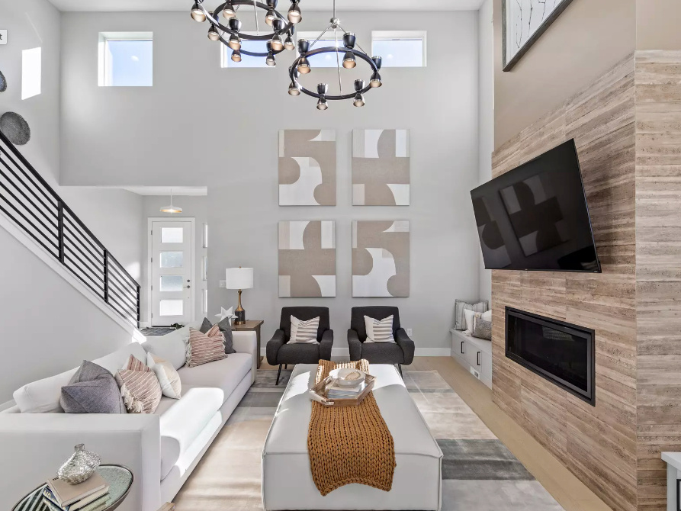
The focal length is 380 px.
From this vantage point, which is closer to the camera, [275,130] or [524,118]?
[524,118]

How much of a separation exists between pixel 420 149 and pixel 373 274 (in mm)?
1807

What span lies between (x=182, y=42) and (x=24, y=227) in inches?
123

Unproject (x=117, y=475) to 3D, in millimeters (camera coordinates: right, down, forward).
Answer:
(-866, 853, 1442)

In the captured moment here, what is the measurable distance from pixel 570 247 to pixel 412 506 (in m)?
1.66

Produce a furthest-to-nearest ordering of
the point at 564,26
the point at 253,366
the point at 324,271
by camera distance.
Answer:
the point at 324,271 > the point at 253,366 > the point at 564,26

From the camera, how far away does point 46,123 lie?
482 centimetres

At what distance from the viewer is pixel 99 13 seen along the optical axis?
5.11 m

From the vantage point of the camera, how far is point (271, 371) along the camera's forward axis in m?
4.54

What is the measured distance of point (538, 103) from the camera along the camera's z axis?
2934 mm

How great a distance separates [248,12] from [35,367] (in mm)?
4819

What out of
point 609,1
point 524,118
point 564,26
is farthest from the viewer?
point 524,118

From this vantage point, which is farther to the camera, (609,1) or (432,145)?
(432,145)

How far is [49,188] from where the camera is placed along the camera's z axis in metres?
4.06

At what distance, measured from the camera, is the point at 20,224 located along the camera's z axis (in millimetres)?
3496

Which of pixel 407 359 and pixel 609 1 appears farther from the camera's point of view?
pixel 407 359

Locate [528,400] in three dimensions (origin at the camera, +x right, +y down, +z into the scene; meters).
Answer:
(1.44, 1.11, 2.93)

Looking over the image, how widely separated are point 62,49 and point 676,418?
716cm

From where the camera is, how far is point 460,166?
523 cm

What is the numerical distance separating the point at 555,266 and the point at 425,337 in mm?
2990

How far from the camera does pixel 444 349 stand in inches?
204

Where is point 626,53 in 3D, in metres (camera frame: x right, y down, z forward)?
(1.47, -1.04, 2.03)

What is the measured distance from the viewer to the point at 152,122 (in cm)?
508
